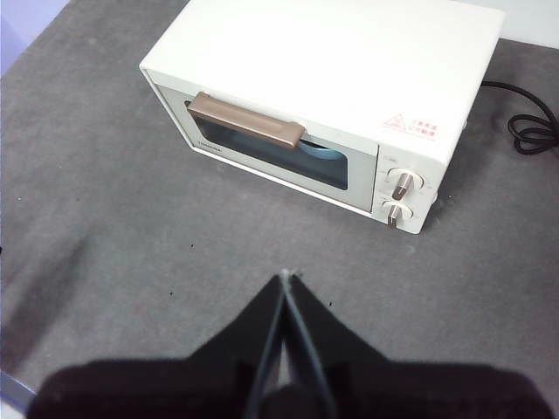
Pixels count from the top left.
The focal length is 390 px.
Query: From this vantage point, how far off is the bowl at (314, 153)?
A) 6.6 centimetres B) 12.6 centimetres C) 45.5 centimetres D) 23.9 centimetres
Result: C)
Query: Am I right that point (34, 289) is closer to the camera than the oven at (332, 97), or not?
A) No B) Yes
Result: A)
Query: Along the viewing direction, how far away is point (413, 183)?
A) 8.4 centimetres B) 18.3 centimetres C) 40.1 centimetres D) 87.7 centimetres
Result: C)
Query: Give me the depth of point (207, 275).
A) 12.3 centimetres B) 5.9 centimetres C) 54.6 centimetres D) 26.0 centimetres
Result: C)
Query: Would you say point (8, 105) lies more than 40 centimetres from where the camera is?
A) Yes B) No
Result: A)
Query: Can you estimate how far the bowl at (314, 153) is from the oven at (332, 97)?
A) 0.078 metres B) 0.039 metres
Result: A)
